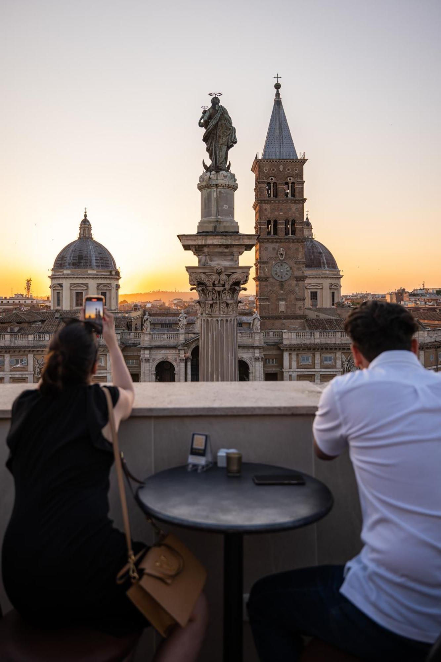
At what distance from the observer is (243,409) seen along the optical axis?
2.26 meters

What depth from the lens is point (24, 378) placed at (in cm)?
3509

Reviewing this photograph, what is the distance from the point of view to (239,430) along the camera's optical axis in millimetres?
2291

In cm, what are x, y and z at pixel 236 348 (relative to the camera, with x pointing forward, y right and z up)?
(617, 19, -22)

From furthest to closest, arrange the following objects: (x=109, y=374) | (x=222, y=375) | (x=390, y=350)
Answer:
(x=109, y=374)
(x=222, y=375)
(x=390, y=350)

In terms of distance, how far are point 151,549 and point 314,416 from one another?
98cm

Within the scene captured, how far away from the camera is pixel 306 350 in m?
36.1

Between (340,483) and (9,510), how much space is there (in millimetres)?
1522

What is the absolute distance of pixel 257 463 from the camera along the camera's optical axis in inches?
86.4

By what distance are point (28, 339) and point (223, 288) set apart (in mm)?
31895

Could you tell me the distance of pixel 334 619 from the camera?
4.87 ft

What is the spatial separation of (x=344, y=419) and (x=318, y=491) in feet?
1.27

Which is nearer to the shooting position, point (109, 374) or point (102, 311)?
point (102, 311)

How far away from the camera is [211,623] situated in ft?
7.47

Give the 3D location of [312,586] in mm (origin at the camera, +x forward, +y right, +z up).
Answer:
(1612, 300, -837)

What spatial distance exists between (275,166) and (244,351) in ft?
57.7

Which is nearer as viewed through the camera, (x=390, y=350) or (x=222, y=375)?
(x=390, y=350)

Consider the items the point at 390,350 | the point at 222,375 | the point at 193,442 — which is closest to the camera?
the point at 390,350

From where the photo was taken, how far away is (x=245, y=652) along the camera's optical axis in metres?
2.28

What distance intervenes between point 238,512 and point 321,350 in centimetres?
3521

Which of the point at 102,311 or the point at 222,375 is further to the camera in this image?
the point at 222,375

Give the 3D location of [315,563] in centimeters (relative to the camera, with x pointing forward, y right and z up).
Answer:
(230, 45, -109)

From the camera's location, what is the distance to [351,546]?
2303 mm
